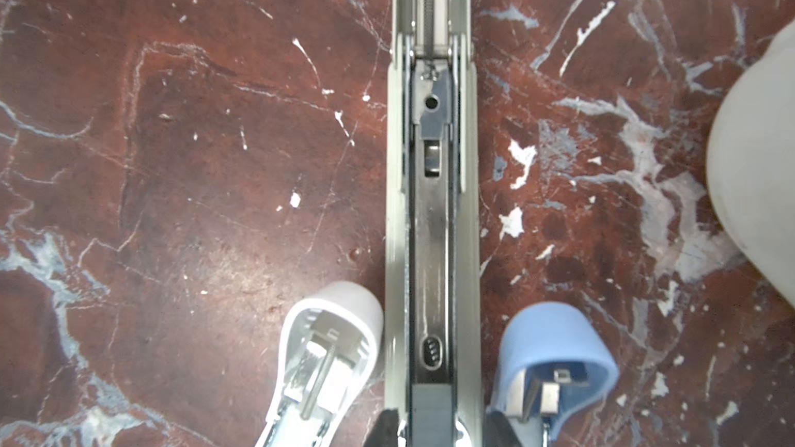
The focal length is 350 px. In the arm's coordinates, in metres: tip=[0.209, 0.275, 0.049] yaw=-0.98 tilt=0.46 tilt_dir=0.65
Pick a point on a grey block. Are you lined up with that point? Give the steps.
Grey block: at (432, 406)
Spot straight below the gripper: (434, 410)
Gap right in the image ~ -0.001 m
Gap up in the image ~ 0.001 m
Image right, in the arm's axes = (cos(yaw), sin(yaw)) = (cos(-0.98), sin(-0.98)) = (0.557, -0.830)
Image up, in the arm's axes = (-sin(yaw), cos(yaw)) = (0.830, 0.557)
Move = gap right * image right + gap up * image up = -0.001 * (0.557, -0.830) + 0.001 * (0.830, 0.557) = (0.000, 0.001) m
Target = tip + move = (0.209, 0.275) + (0.000, 0.001) = (0.209, 0.276) m
Distance to move = sqrt(0.000**2 + 0.001**2) = 0.001 m
Lined up (within 0.02 m)? 0.001 < 0.02, so yes
